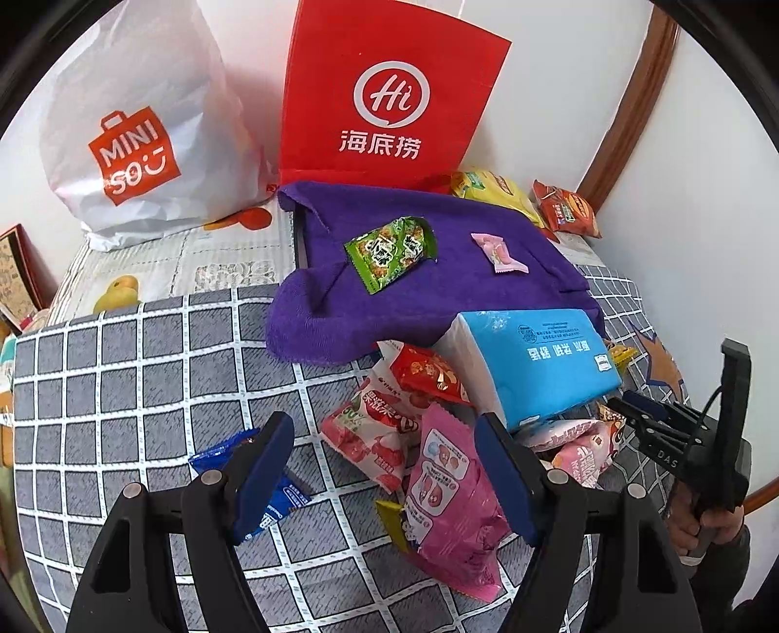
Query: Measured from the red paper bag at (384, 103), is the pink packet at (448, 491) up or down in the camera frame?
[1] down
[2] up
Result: 1
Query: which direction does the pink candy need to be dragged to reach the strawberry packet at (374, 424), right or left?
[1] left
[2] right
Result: 1
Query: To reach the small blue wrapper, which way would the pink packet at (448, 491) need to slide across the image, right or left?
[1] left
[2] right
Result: 1
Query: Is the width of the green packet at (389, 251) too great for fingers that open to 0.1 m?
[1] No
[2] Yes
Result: 1
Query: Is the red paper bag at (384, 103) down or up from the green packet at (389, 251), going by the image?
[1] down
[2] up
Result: 2
